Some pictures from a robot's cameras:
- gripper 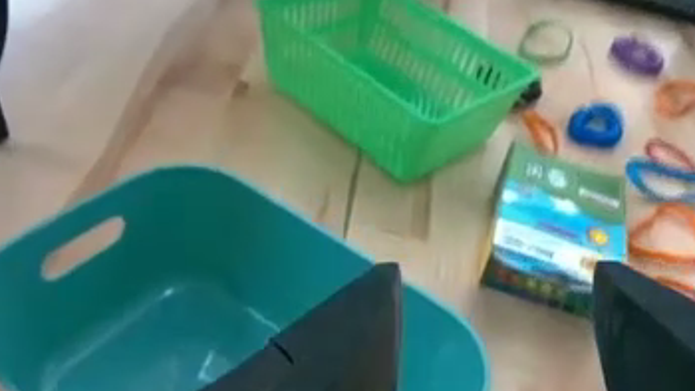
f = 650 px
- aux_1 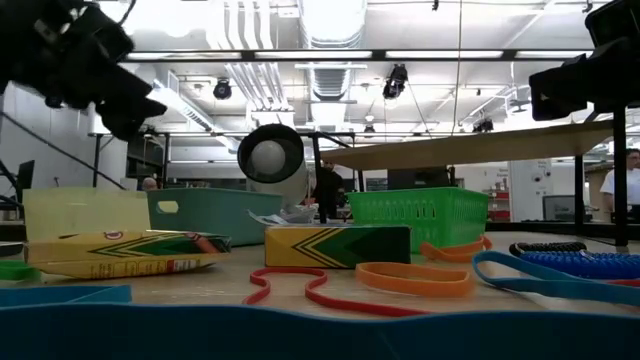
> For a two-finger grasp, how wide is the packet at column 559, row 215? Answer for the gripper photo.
0.072 m
